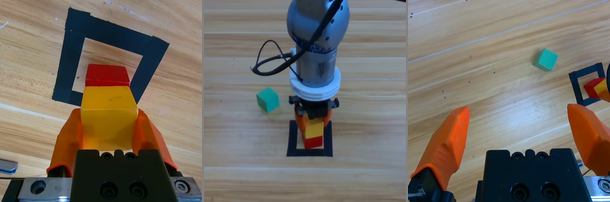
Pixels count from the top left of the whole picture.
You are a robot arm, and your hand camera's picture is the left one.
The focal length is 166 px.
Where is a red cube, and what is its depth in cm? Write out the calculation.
Location: (107, 76)
Edge pixels: (86, 75), (128, 76)
Span in the image = sqrt((128 - 86)^2 + (76 - 75)^2) = 42 px
Physical span ≈ 3.9 cm
Depth = focal length * physical span / span in the image = 166 * 3.9 / 42 = 15.4 cm
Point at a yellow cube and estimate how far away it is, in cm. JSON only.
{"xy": [108, 110], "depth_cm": 11.6}
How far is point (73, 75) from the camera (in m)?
0.185
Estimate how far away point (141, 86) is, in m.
0.191
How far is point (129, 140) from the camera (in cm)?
13.1
